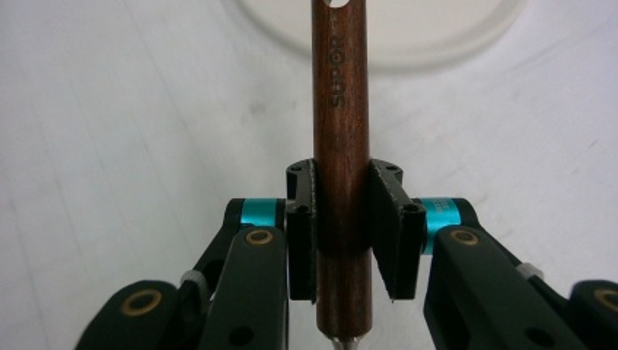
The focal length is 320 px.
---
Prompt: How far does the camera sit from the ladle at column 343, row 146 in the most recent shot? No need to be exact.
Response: 93 millimetres

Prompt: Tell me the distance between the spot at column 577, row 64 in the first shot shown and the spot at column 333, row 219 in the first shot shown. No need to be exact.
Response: 182 millimetres

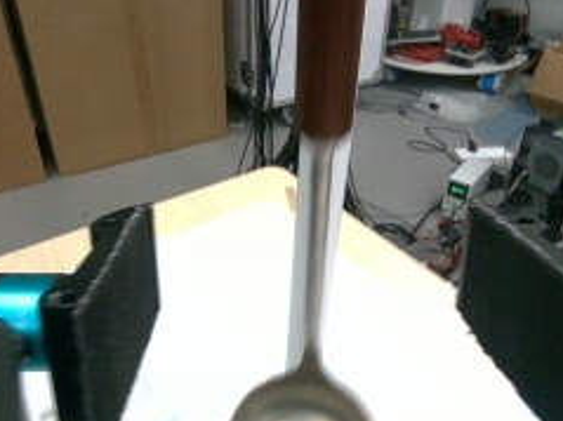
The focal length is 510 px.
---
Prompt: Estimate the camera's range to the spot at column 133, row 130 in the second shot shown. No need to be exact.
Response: 2121 millimetres

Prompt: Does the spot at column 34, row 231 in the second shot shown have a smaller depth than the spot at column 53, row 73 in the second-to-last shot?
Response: no

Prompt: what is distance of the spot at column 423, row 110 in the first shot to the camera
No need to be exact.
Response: 170 millimetres

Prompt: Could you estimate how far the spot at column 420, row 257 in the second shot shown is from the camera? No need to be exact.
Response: 1644 millimetres

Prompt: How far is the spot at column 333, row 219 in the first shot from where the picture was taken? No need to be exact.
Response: 94 millimetres

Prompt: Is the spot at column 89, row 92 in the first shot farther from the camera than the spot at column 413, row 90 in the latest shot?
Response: no

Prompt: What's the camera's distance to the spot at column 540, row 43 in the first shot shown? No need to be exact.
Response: 182 millimetres

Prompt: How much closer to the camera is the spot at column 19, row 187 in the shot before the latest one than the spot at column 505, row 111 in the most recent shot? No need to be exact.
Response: 2432 millimetres

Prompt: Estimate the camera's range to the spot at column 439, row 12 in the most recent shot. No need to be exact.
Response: 2893 millimetres

